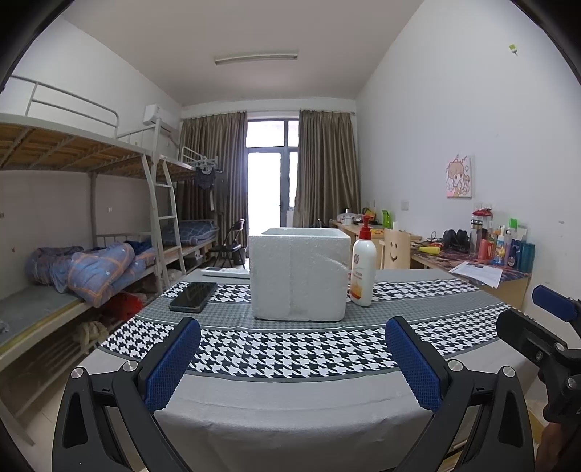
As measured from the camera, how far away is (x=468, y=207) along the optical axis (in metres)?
1.140

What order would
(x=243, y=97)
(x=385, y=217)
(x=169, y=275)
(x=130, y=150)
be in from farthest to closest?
1. (x=243, y=97)
2. (x=385, y=217)
3. (x=169, y=275)
4. (x=130, y=150)

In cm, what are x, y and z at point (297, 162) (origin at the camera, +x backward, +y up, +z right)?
(-362.3, 154.7, 9.1)

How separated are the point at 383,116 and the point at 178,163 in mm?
2605

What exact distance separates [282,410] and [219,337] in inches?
7.14

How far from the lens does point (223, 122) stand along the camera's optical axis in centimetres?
341.1

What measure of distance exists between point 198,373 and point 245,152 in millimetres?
3923

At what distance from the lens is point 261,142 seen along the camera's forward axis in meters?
3.683

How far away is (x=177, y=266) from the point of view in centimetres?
240.8

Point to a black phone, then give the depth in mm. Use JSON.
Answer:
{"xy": [193, 291], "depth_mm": 500}

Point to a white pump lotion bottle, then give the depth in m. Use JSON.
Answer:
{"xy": [362, 272], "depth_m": 0.447}

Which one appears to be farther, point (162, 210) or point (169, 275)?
point (162, 210)

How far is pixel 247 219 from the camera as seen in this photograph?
3846 mm

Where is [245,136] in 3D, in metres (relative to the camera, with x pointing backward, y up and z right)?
(-3.505, 2.050, -0.828)

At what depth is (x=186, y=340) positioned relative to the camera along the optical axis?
9.1 centimetres

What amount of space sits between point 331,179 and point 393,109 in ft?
5.678

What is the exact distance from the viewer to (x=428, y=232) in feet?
5.510

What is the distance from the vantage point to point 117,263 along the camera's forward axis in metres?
1.118

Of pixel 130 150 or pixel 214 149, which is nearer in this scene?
pixel 130 150

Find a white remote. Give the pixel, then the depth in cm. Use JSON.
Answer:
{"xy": [223, 271], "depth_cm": 64.5}

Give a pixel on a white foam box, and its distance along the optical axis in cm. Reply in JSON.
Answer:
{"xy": [299, 273], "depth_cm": 38.0}
